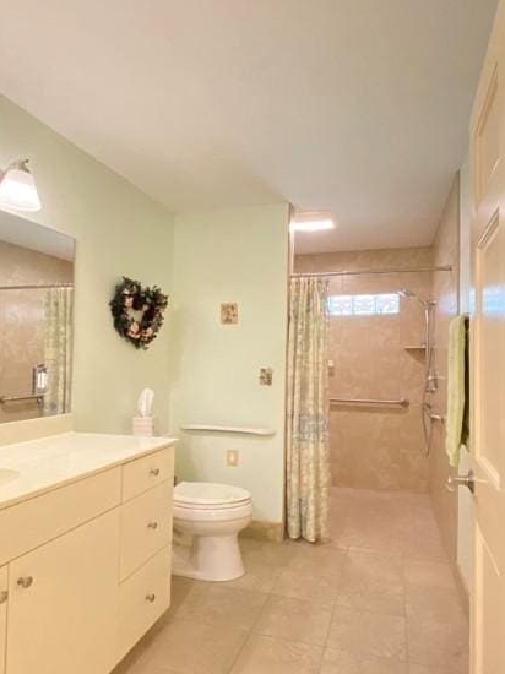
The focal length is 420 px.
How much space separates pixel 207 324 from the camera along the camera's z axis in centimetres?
306

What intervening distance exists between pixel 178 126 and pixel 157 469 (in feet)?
5.22

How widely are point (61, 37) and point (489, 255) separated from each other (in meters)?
1.59

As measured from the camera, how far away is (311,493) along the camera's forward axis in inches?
107

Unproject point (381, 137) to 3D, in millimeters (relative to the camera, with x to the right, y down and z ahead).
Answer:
(631, -951, 2205)

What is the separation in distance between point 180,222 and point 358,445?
259cm

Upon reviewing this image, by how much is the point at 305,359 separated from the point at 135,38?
1.89 metres

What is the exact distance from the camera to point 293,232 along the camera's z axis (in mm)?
3417

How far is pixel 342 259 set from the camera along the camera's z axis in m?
4.26

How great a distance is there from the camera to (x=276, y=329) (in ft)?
9.54

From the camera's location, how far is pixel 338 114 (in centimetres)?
202

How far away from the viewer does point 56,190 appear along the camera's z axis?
213 cm

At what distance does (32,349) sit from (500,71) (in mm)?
1874

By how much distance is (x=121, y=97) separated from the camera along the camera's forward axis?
1921 millimetres

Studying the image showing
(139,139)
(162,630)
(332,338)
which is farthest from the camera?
(332,338)

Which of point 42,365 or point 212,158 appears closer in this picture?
point 42,365

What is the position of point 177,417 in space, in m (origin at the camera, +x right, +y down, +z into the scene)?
(-0.56, 0.61, 3.06)

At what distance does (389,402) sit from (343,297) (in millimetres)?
1118

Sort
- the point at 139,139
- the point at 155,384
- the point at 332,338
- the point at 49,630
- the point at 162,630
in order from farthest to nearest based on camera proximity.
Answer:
the point at 332,338, the point at 155,384, the point at 139,139, the point at 162,630, the point at 49,630

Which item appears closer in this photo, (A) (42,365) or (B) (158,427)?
(A) (42,365)

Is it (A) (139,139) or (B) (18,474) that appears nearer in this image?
(B) (18,474)

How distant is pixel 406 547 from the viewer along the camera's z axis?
2671mm

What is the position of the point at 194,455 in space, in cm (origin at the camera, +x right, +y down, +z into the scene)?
(-42, 87, 296)
